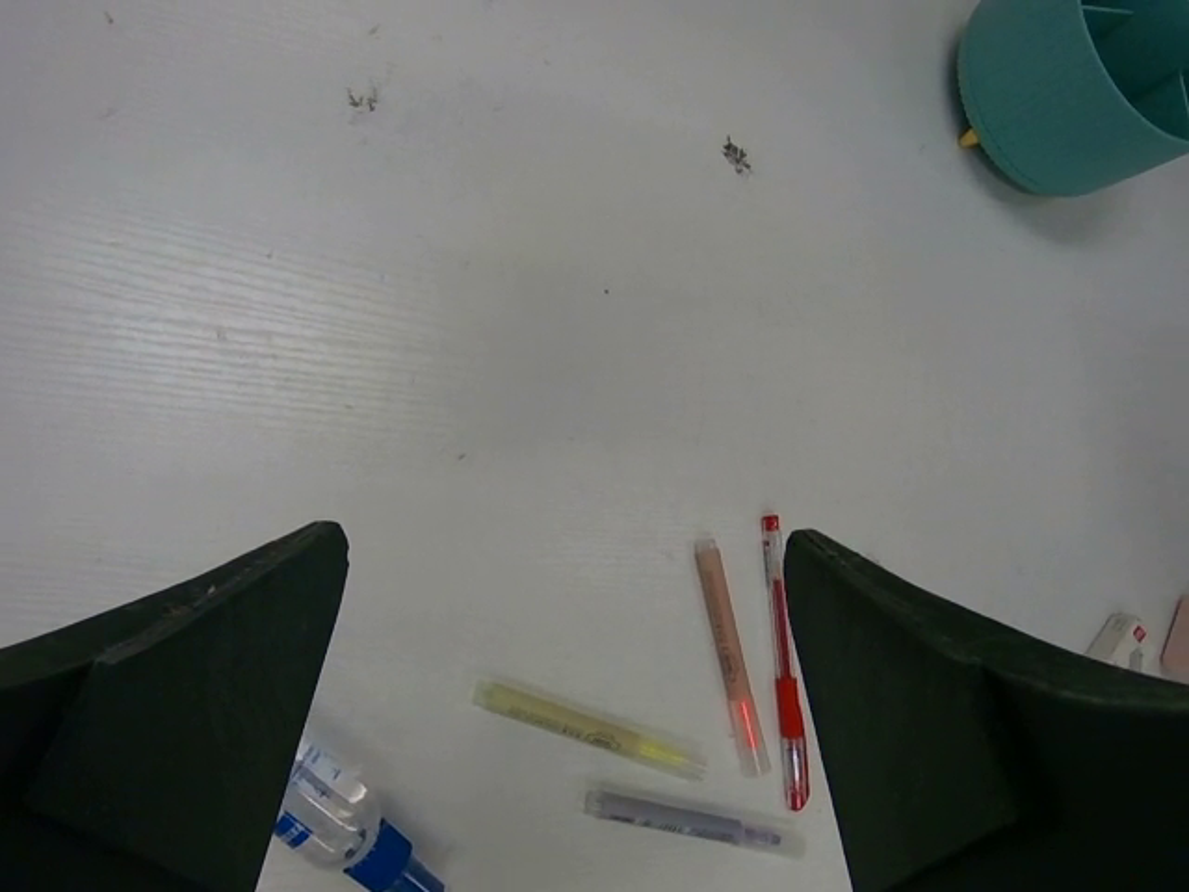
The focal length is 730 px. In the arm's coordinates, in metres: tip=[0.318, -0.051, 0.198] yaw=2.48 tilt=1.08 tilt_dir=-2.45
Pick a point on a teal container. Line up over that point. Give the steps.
Teal container: pixel (1054, 121)
Where the gripper would land: (418, 555)
Gap right in the image ≈ 0.333 m
Gap up in the image ≈ 0.246 m
Image right, in the arm's axes = (cos(yaw), sin(yaw)) = (cos(2.48), sin(2.48)) = (-0.789, 0.614)
Image up, in the arm's axes = (-sin(yaw), cos(yaw)) = (-0.614, -0.789)
Move = gap right × image right + gap up × image up = 0.333 × (-0.789, 0.614) + 0.246 × (-0.614, -0.789) = (-0.414, 0.010) m
Target = tip + move = (0.318, -0.051) + (-0.414, 0.010) = (-0.096, -0.041) m
Distance to move = √((-0.414)² + 0.010²) = 0.414 m
Already lined up (within 0.02 m)? 0.414 ≥ 0.02, so no
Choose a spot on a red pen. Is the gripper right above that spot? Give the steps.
Red pen: pixel (794, 751)
Where the gripper would land: (418, 555)
Gap right in the image ≈ 0.193 m
Gap up in the image ≈ -0.098 m
Image right, in the arm's axes = (cos(yaw), sin(yaw)) = (cos(2.48), sin(2.48)) = (-0.789, 0.614)
Image up, in the arm's axes = (-sin(yaw), cos(yaw)) = (-0.614, -0.789)
Move = gap right × image right + gap up × image up = 0.193 × (-0.789, 0.614) + (-0.098) × (-0.614, -0.789) = (-0.092, 0.196) m
Target = tip + move = (0.318, -0.051) + (-0.092, 0.196) = (0.226, 0.145) m
Distance to move = √((-0.092)² + 0.196²) = 0.217 m
Lined up (within 0.02 m)? 0.217 ≥ 0.02, so no
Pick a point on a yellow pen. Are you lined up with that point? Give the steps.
Yellow pen: pixel (614, 734)
Where the gripper would land: (418, 555)
Gap right in the image ≈ 0.091 m
Gap up in the image ≈ -0.081 m
Image right, in the arm's axes = (cos(yaw), sin(yaw)) = (cos(2.48), sin(2.48)) = (-0.789, 0.614)
Image up, in the arm's axes = (-sin(yaw), cos(yaw)) = (-0.614, -0.789)
Move = gap right × image right + gap up × image up = 0.091 × (-0.789, 0.614) + (-0.081) × (-0.614, -0.789) = (-0.022, 0.120) m
Target = tip + move = (0.318, -0.051) + (-0.022, 0.120) = (0.296, 0.069) m
Distance to move = √((-0.022)² + 0.120²) = 0.122 m
Lined up (within 0.02 m)? 0.122 ≥ 0.02, so no
